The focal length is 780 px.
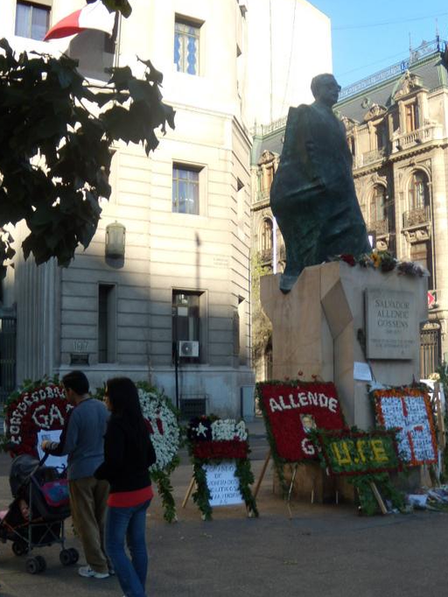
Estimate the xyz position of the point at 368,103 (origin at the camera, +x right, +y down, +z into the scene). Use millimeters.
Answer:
(10673, -14350, 57065)

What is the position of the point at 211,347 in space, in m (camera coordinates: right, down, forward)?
(-0.45, 1.73, 27.78)

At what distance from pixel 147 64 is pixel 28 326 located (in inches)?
862

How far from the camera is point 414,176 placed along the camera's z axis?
51256 mm

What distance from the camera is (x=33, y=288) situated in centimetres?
2652

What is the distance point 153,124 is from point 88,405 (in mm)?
2693

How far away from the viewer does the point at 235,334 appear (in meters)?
29.2

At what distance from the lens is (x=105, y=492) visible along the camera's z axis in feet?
24.7

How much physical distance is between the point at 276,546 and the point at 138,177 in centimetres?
2023

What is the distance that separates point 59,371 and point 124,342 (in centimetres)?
257

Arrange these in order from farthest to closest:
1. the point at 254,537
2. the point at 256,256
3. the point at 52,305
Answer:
the point at 256,256 > the point at 52,305 > the point at 254,537

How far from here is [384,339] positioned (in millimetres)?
11435

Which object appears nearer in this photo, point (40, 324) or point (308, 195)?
point (308, 195)

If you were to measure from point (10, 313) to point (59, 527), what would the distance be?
71.2 feet

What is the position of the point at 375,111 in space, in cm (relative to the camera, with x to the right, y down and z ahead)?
(1077, -1326, 5495)

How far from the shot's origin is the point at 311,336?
11.3 meters

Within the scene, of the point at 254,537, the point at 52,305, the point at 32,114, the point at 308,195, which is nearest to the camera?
the point at 32,114

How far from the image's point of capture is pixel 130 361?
86.0ft

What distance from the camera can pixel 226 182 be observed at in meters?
28.8

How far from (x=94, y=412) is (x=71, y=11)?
2247 centimetres

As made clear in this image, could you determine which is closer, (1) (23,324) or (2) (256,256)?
(1) (23,324)

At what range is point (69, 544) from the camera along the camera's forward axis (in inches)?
334

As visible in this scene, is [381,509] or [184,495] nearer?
[381,509]
